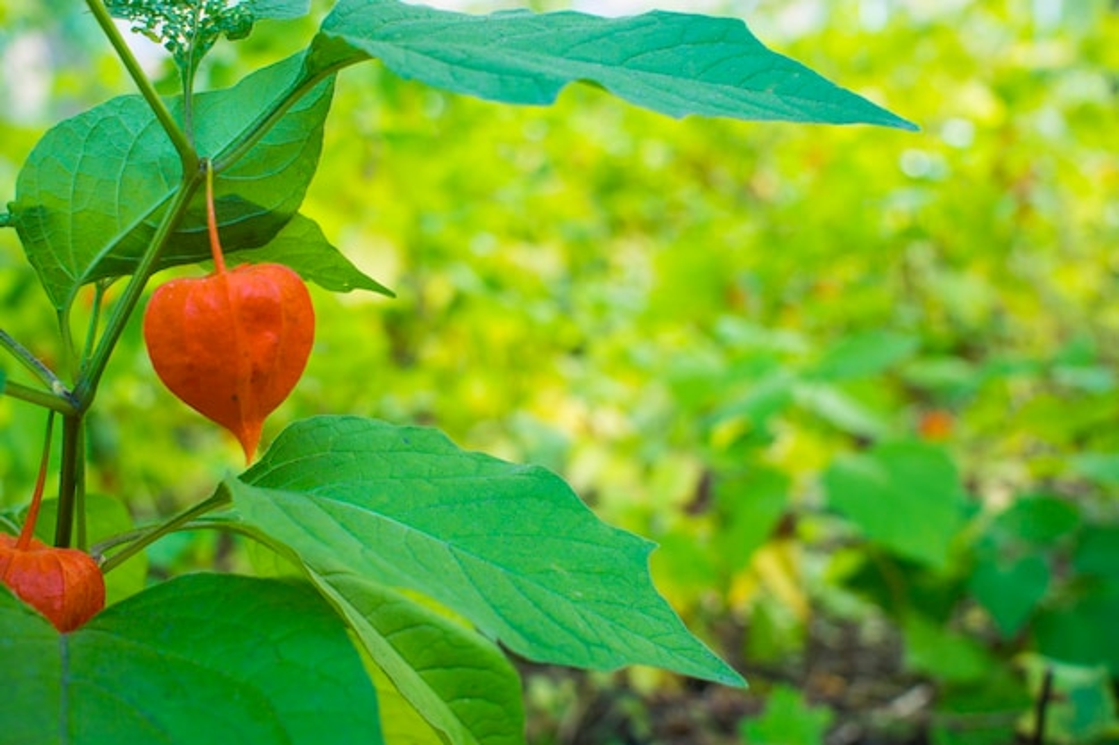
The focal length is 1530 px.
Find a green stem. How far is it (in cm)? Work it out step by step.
Pixel: (134, 292)
Edge pixels: (79, 408), (195, 172)
Apparent size = sqrt((195 - 79)**2 + (408 - 172)**2) = 263 px
Real size ~ 7.2 cm
Distance from the camera = focal length * real size / apparent size = 1530 * 7.2 / 263 = 41.9 cm
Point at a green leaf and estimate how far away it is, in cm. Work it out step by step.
Pixel: (471, 542)
Edge pixels: (267, 452), (739, 678)
Apparent size = sqrt((739 - 267)**2 + (678 - 452)**2) = 523 px
Real size ~ 13.4 cm
Distance from the camera = focal length * real size / apparent size = 1530 * 13.4 / 523 = 39.2 cm
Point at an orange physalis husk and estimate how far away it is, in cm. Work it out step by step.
Pixel: (233, 343)
Edge pixels: (210, 418), (256, 265)
Apparent size = sqrt((256 - 210)**2 + (418 - 265)**2) = 160 px
Real size ~ 4.4 cm
Distance from the camera = focal length * real size / apparent size = 1530 * 4.4 / 160 = 42.1 cm
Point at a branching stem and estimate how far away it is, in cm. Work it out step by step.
Pixel: (156, 531)
Edge pixels: (99, 560), (227, 493)
Apparent size = sqrt((227 - 99)**2 + (560 - 493)**2) = 144 px
Real size ~ 4.1 cm
Distance from the camera = focal length * real size / apparent size = 1530 * 4.1 / 144 = 43.6 cm
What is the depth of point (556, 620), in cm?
37.6
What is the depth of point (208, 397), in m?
0.42
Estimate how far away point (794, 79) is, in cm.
38.8
